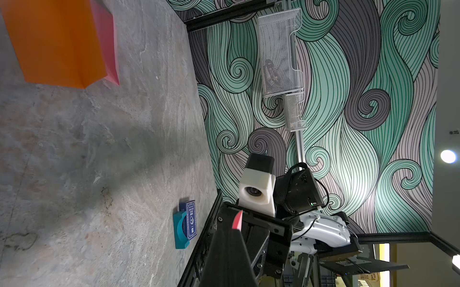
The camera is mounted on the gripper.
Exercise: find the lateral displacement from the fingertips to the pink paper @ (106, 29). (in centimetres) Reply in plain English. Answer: Roughly 20.4 cm left for the pink paper.
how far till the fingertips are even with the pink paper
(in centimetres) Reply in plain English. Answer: About 26.4 cm.
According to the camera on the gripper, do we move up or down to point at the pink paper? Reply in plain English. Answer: Move the hand up.
